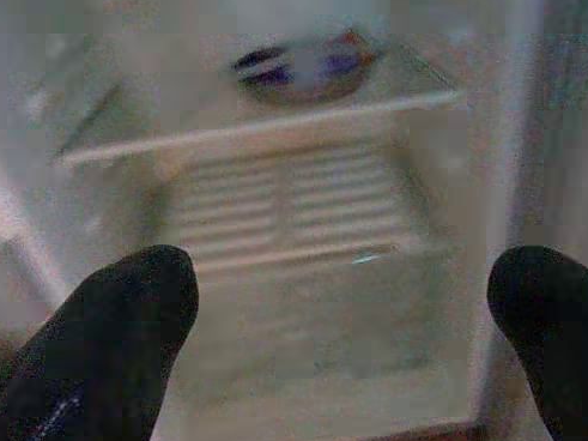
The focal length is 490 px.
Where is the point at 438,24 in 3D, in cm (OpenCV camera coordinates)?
(13.7, -18.4, 46.2)

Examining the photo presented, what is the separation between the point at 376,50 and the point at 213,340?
0.41m

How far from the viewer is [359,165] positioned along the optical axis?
656 mm

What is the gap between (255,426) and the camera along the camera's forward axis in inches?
25.08

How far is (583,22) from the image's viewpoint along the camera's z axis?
30.0cm

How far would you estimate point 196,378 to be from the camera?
0.66 metres

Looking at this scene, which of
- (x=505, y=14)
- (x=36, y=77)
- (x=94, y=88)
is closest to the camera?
(x=505, y=14)

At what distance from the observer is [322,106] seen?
461 millimetres

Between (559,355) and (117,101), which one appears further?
(117,101)

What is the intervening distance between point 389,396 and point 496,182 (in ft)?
1.21

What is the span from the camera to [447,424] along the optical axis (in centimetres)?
60.6

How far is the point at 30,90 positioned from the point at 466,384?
551 mm

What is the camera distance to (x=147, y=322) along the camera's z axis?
0.260 feet

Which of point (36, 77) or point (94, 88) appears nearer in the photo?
point (36, 77)

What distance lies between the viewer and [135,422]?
0.245 feet

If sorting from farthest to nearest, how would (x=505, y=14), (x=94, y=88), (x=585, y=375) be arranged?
(x=94, y=88)
(x=505, y=14)
(x=585, y=375)

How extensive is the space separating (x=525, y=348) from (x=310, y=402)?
0.60 m

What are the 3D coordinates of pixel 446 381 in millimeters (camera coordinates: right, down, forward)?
(203, 215, 633)

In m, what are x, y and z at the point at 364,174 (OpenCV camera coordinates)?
(0.092, -0.059, 0.636)

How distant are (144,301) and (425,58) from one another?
490 mm

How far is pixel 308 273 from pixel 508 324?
44.9cm

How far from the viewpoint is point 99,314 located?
0.237ft

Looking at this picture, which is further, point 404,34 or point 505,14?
point 404,34
